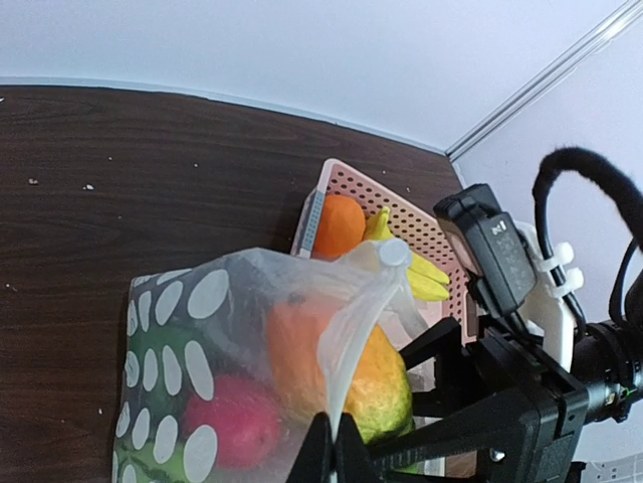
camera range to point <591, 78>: 52 cm
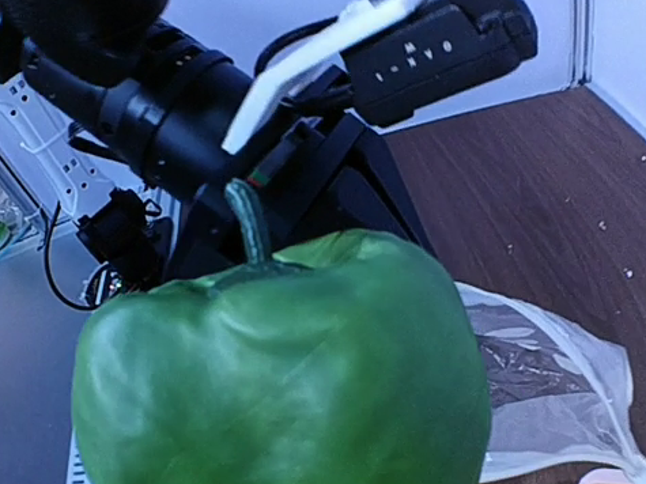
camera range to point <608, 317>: 40 cm
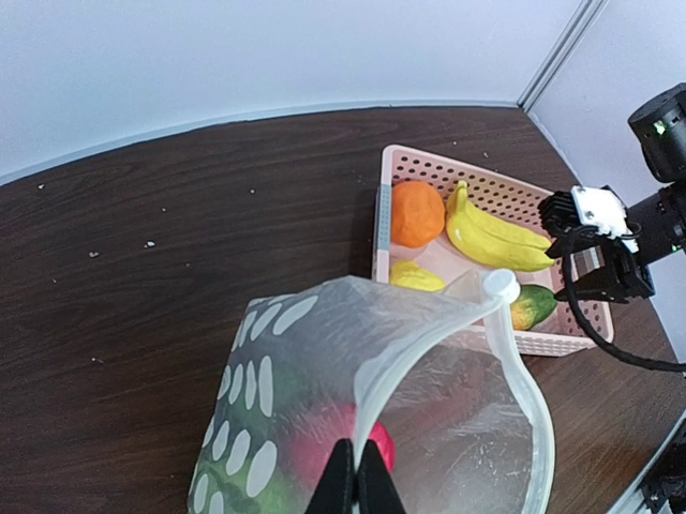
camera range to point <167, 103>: 42 cm
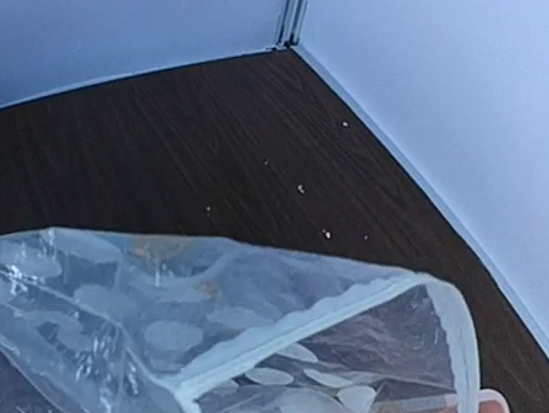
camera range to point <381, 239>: 59 cm
